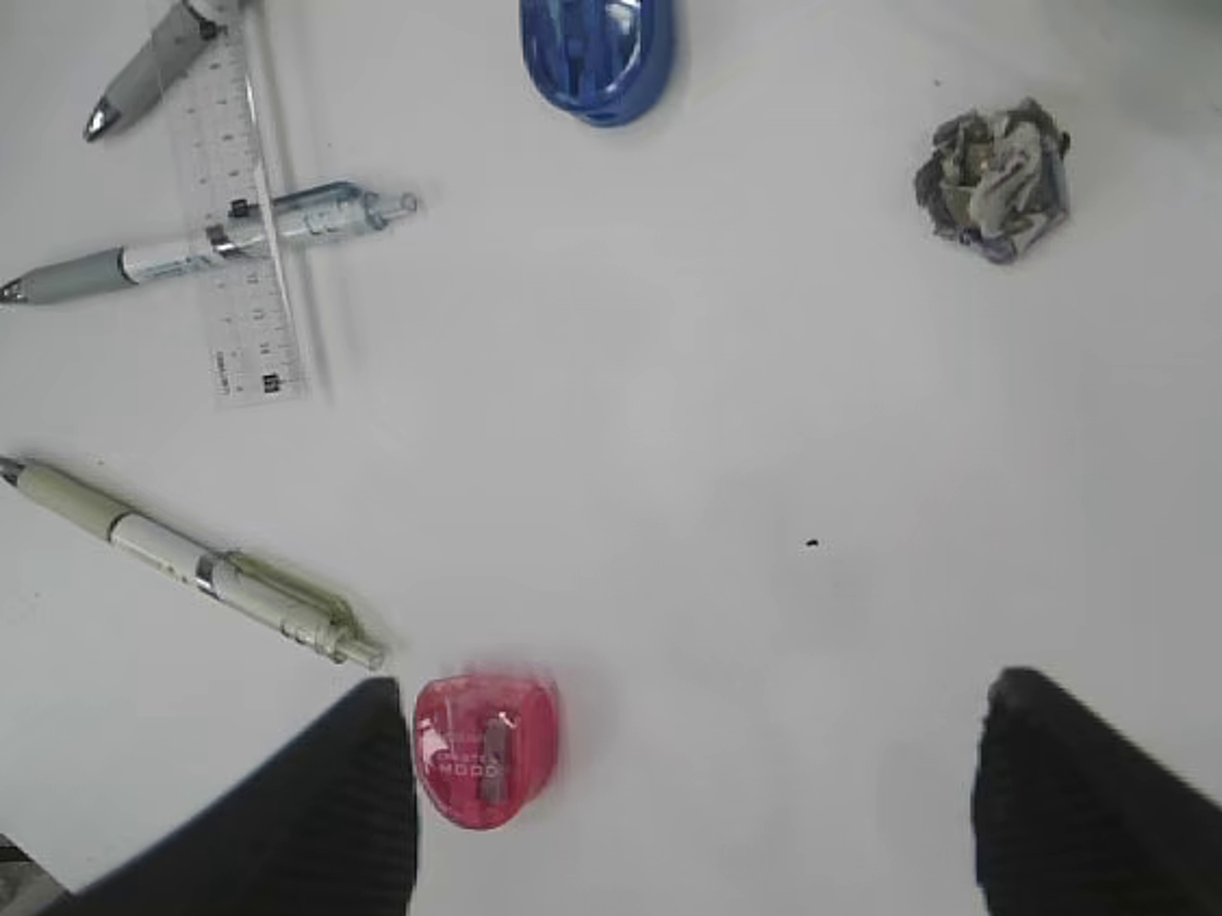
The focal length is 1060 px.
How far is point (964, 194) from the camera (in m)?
0.240
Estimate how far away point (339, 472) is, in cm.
31.6
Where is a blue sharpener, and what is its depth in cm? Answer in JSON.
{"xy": [600, 55], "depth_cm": 26.4}
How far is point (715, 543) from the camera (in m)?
0.286
